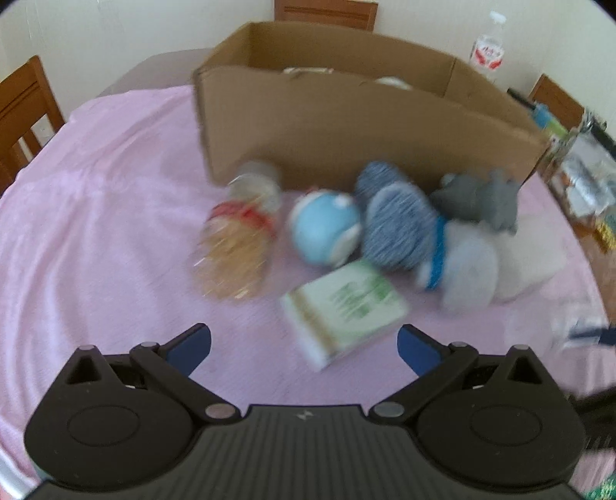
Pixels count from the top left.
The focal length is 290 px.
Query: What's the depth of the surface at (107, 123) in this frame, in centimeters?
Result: 28 centimetres.
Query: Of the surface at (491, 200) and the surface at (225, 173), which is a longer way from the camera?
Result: The surface at (225, 173).
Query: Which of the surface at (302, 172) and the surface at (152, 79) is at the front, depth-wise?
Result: The surface at (302, 172).
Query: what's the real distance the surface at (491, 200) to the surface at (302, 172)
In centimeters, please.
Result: 14 centimetres.
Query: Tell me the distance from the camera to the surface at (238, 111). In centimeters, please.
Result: 17 centimetres.
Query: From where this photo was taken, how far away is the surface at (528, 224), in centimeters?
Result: 19 centimetres.
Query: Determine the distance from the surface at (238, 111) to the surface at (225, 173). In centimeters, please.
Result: 6 centimetres.
